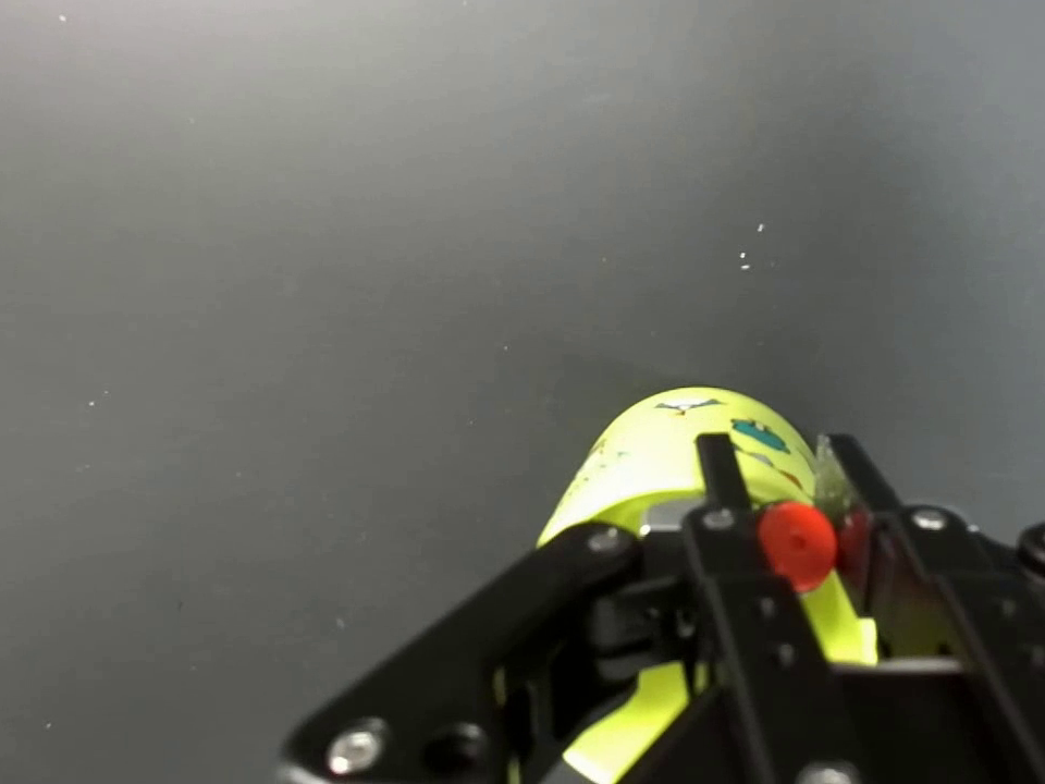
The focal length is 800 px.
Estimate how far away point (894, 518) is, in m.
0.130
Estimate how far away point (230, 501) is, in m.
0.302
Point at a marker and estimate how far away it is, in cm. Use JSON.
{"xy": [797, 544], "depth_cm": 15.0}
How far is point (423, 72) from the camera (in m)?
0.255
